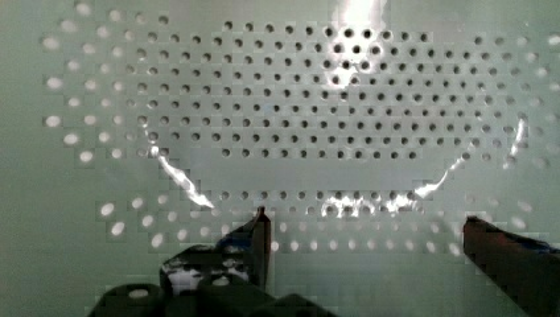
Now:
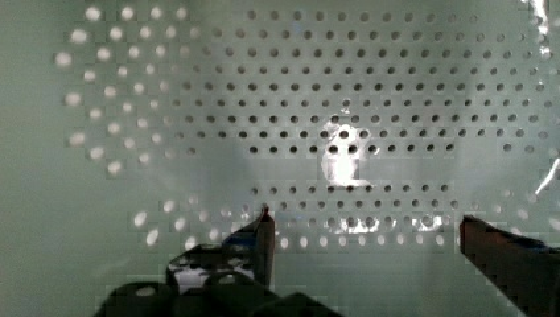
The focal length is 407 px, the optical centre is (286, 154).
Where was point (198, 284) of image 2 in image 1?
on the gripper
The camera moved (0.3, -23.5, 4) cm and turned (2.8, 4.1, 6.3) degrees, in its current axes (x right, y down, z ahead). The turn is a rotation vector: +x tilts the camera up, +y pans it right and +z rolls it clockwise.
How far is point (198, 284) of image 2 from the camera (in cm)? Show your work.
Match in image 1: it moves with the camera, so can't triangulate
Depth by eye ≈ 10.6 cm
